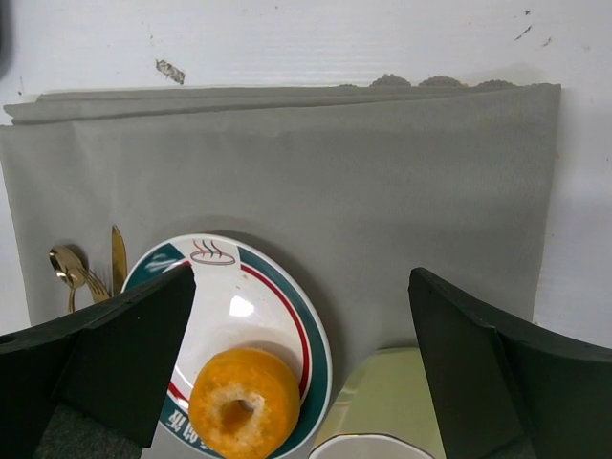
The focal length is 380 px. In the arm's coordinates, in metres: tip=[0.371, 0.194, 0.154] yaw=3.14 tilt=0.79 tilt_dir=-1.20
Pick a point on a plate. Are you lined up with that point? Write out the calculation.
Plate: at (250, 303)
Going straight down, the gripper lands at: (369, 229)
Gap right in the picture ≈ -0.097 m
Gap up in the picture ≈ -0.066 m
Picture right, in the arm's axes = (cos(yaw), sin(yaw)) = (cos(3.14), sin(3.14)) = (-1.000, 0.002)
Picture up, in the arm's axes = (-sin(yaw), cos(yaw)) = (-0.002, -1.000)
Move = gap right * picture right + gap up * picture up = -0.097 * (-1.000, 0.002) + (-0.066) * (-0.002, -1.000) = (0.097, 0.066) m
Goal = tip + move = (0.371, 0.194) + (0.097, 0.066) = (0.468, 0.260) m
Distance to move = sqrt(0.097^2 + 0.066^2) = 0.117 m
Lined up (within 0.02 m)? 0.117 >= 0.02, so no
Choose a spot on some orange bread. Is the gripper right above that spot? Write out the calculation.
Orange bread: at (245, 394)
Going straight down, the gripper lands at: (369, 229)
Gap right in the picture ≈ -0.083 m
Gap up in the picture ≈ -0.124 m
Picture right, in the arm's axes = (cos(yaw), sin(yaw)) = (cos(3.14), sin(3.14)) = (-1.000, 0.002)
Picture up, in the arm's axes = (-sin(yaw), cos(yaw)) = (-0.002, -1.000)
Move = gap right * picture right + gap up * picture up = -0.083 * (-1.000, 0.002) + (-0.124) * (-0.002, -1.000) = (0.083, 0.124) m
Goal = tip + move = (0.371, 0.194) + (0.083, 0.124) = (0.454, 0.318) m
Distance to move = sqrt(0.083^2 + 0.124^2) = 0.149 m
Lined up (within 0.02 m)? 0.149 >= 0.02, so no
